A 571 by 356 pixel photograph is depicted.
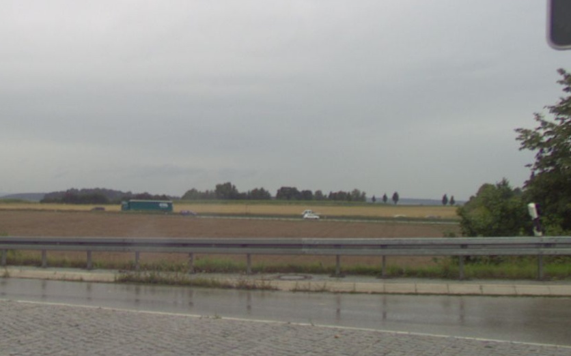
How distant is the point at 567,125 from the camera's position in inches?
725

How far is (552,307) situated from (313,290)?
144 inches

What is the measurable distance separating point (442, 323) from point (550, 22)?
364 inches

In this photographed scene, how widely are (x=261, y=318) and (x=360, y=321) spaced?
1857 mm

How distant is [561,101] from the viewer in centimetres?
1989

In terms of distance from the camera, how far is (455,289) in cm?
1228

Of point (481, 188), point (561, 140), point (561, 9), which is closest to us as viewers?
point (561, 9)

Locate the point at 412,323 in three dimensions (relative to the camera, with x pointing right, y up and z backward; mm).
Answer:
(2177, -2535, -12805)

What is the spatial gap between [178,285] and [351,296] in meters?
3.30

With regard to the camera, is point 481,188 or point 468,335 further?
point 481,188

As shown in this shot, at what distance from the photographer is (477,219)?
66.7ft

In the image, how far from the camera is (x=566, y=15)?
4.29 m

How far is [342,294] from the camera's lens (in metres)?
12.4

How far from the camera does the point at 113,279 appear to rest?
1361 centimetres

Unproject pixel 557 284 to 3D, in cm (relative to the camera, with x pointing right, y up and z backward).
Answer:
(437, -174, -1248)

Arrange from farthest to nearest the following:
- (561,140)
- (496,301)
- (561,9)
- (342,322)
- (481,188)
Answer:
(481,188) > (561,140) > (342,322) > (496,301) > (561,9)

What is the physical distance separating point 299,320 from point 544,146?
28.6ft

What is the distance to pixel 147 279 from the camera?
44.1 feet

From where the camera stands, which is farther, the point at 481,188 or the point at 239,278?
the point at 481,188

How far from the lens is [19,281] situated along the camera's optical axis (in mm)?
14000

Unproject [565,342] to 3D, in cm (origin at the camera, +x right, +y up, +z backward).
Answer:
(454, -271, -1262)

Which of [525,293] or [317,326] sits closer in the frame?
[525,293]

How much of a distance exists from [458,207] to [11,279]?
42.3 ft
